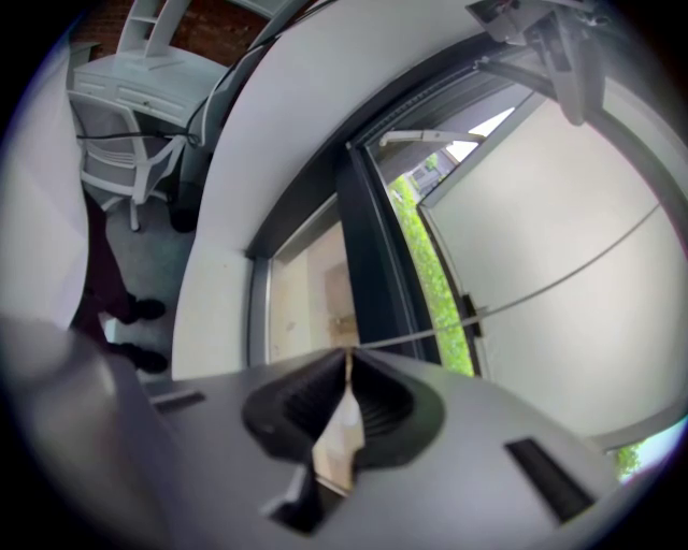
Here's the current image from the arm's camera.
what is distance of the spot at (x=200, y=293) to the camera roughly 52.4 cm
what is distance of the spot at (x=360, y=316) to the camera roughly 22.1 cm
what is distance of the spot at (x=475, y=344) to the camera roughly 32.1 cm
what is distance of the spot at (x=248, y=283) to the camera roughly 69.9 cm
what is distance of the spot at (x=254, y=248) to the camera roughly 69.2 cm
